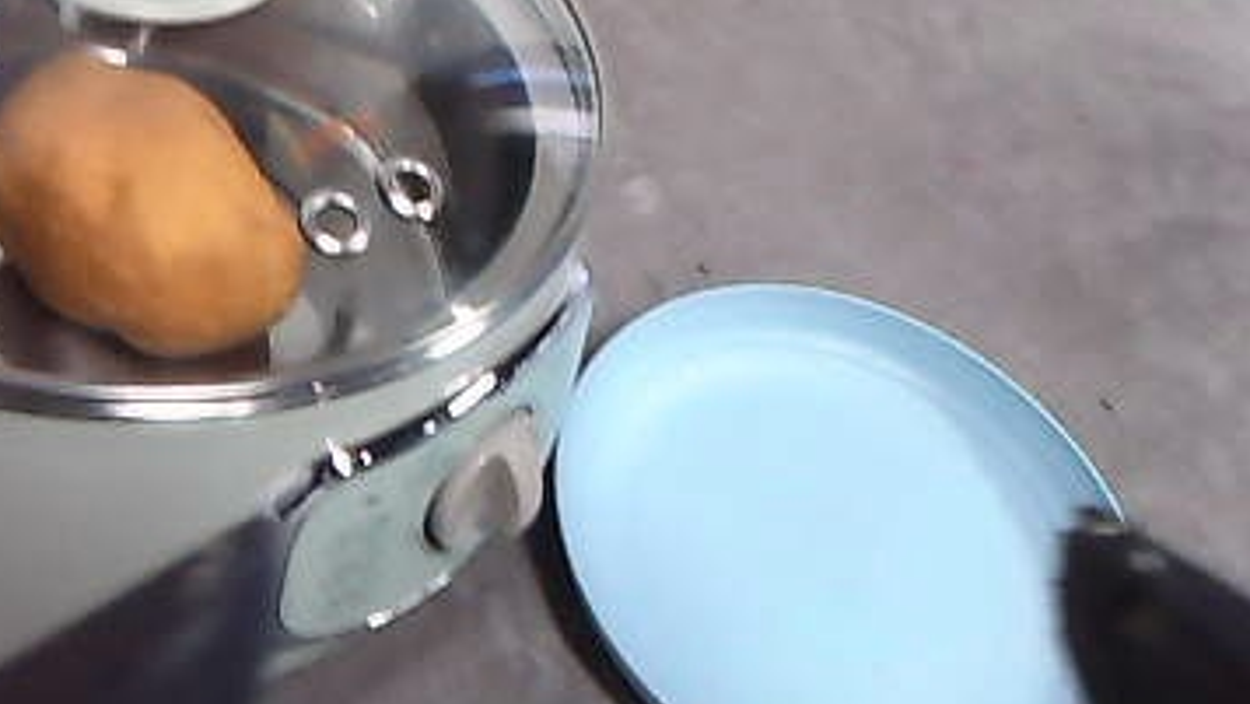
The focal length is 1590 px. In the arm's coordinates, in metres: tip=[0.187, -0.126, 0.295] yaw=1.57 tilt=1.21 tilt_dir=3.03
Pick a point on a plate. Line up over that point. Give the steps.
Plate: at (877, 418)
Spot straight below the gripper: below the picture
Gap right in the picture ≈ 0.152 m
Gap up in the picture ≈ 0.290 m
Picture right, in the arm's axes = (cos(yaw), sin(yaw)) = (cos(1.57), sin(1.57)) = (0.001, 1.000)
Picture up, in the arm's axes = (-sin(yaw), cos(yaw)) = (-1.000, 0.001)
Move = gap right * picture right + gap up * picture up = 0.152 * (0.001, 1.000) + 0.290 * (-1.000, 0.001) = (-0.290, 0.152) m
Target = tip + move = (0.187, -0.126) + (-0.290, 0.152) = (-0.103, 0.026) m
Distance to move = sqrt((-0.290)^2 + 0.152^2) = 0.327 m
Lined up before the move (within 0.02 m)? 0.327 >= 0.02, so no
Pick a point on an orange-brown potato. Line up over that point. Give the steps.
Orange-brown potato: at (141, 208)
Spot straight below the gripper: below the picture
Gap right in the picture ≈ -0.085 m
Gap up in the picture ≈ 0.216 m
Picture right, in the arm's axes = (cos(yaw), sin(yaw)) = (cos(1.57), sin(1.57)) = (0.001, 1.000)
Picture up, in the arm's axes = (-sin(yaw), cos(yaw)) = (-1.000, 0.001)
Move = gap right * picture right + gap up * picture up = -0.085 * (0.001, 1.000) + 0.216 * (-1.000, 0.001) = (-0.216, -0.085) m
Target = tip + move = (0.187, -0.126) + (-0.216, -0.085) = (-0.029, -0.211) m
Distance to move = sqrt((-0.216)^2 + (-0.085)^2) = 0.232 m
Lined up before the move (within 0.02 m)? 0.232 >= 0.02, so no
